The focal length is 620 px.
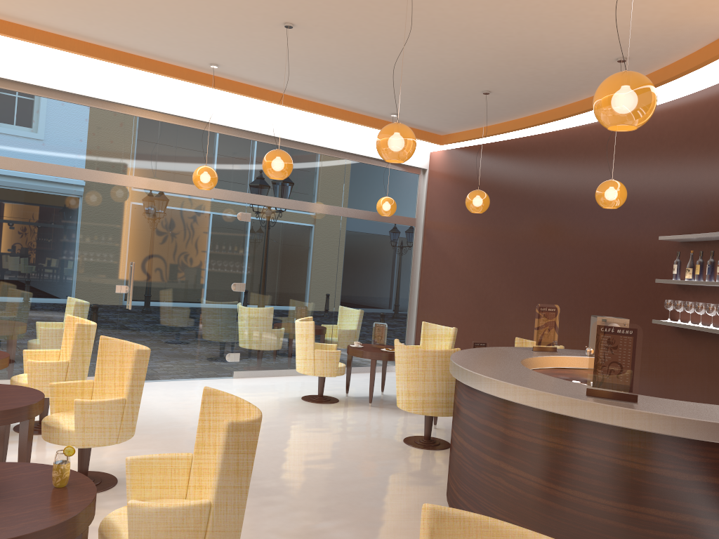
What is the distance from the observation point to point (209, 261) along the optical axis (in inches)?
337

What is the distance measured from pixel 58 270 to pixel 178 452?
10.9 ft

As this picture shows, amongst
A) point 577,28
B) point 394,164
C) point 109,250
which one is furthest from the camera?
point 394,164

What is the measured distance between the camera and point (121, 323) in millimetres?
7898

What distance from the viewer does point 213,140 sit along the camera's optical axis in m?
8.51

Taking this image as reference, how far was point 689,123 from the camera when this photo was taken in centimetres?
651

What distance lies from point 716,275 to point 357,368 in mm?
5635

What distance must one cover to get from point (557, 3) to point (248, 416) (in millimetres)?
4202

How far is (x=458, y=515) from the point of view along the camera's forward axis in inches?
71.5

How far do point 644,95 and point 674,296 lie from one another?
13.8 feet

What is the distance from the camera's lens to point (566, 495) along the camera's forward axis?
3340 mm

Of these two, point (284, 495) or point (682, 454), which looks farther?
point (284, 495)

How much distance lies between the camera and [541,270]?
338 inches

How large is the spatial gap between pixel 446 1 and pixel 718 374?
4.20 meters

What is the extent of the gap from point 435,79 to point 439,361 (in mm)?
3458

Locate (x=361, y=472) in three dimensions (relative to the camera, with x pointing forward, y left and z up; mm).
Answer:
(5191, -20, -1695)

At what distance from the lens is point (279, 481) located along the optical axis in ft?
15.8

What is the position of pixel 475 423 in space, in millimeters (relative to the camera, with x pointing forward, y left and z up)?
(3967, -736, -982)

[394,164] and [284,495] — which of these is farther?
[394,164]

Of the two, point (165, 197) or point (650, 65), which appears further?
point (165, 197)

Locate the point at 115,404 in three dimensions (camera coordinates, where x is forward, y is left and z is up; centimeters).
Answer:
(425, 167, -92)

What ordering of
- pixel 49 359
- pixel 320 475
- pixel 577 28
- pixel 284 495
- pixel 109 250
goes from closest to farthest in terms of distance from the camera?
pixel 284 495
pixel 320 475
pixel 577 28
pixel 49 359
pixel 109 250

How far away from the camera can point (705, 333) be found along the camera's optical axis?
6044 mm
